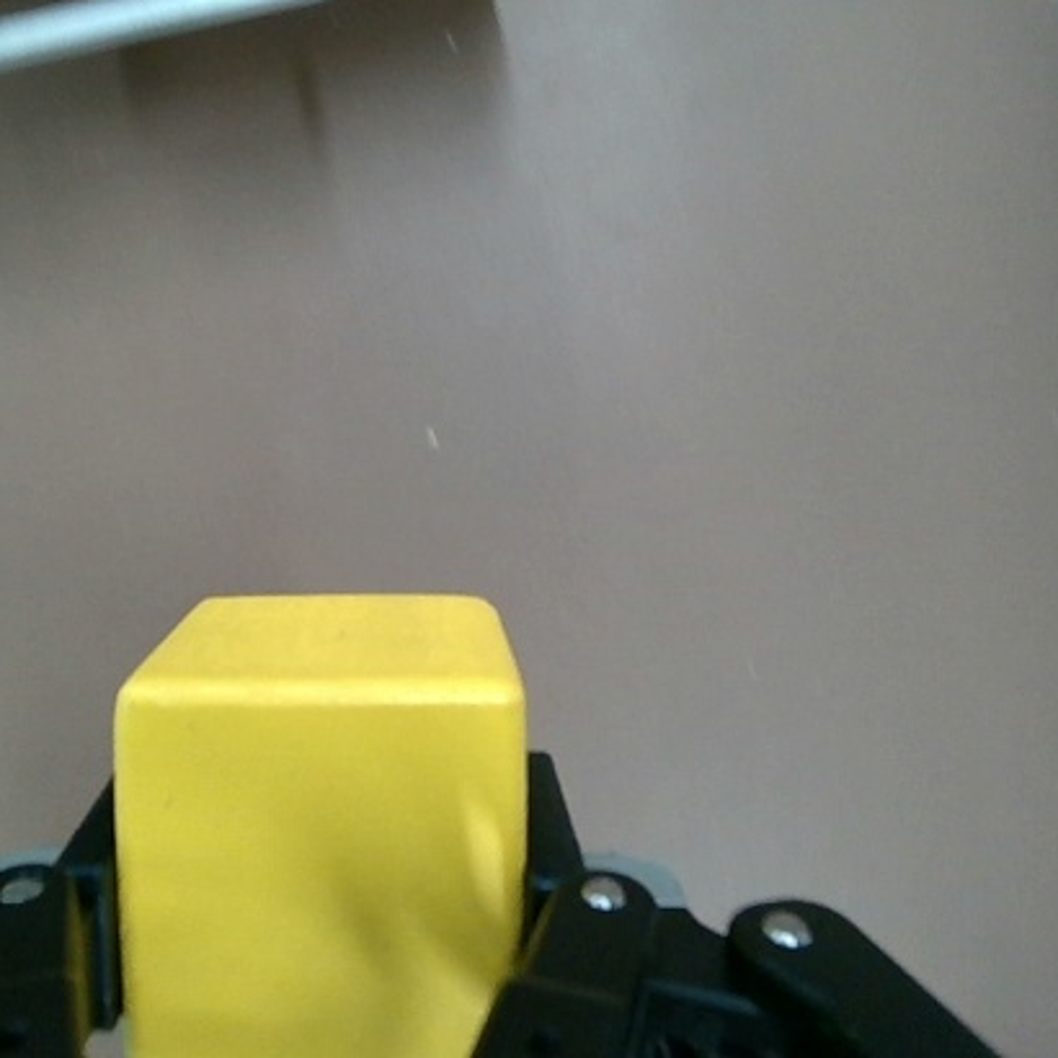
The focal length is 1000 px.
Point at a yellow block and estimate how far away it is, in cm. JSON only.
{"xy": [321, 749], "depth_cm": 11.8}
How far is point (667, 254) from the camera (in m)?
0.48
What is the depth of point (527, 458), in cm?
48.8
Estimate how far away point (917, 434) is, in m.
0.49
